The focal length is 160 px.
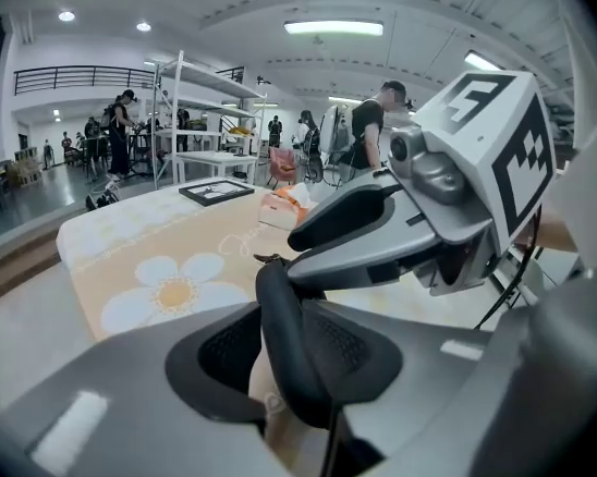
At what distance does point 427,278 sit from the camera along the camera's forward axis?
0.118 metres

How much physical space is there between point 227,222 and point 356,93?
5.248 metres

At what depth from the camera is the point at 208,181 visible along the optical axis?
53.8 cm

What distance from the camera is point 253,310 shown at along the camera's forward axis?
9.8 cm

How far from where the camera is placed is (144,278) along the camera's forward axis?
0.552ft

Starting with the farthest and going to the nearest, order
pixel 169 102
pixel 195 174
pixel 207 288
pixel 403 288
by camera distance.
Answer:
pixel 195 174
pixel 169 102
pixel 403 288
pixel 207 288

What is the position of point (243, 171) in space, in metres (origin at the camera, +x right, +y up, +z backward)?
(-1.183, 1.454, -3.233)

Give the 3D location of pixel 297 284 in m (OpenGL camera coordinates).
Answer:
(0.000, -0.036, -0.125)

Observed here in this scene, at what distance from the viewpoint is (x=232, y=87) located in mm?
1895

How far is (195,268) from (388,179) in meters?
0.260

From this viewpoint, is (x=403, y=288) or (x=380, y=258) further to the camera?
(x=403, y=288)

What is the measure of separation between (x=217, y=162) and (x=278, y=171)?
1.962 metres

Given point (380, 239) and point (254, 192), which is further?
point (254, 192)

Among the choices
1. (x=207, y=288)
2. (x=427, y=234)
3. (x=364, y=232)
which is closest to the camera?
(x=427, y=234)

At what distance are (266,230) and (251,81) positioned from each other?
165.75 inches

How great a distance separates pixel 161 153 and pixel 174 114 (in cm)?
67.8

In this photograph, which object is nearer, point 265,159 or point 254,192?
point 254,192

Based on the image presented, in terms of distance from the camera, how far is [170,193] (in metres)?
0.403

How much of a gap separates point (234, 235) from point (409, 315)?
1.074ft

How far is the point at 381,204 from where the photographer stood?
127 mm

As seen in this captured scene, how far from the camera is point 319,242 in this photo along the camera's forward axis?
6.28 inches

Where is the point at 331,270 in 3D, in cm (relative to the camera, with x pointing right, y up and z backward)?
(2.1, -2.0, -10.2)

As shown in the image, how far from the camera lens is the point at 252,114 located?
247.8cm
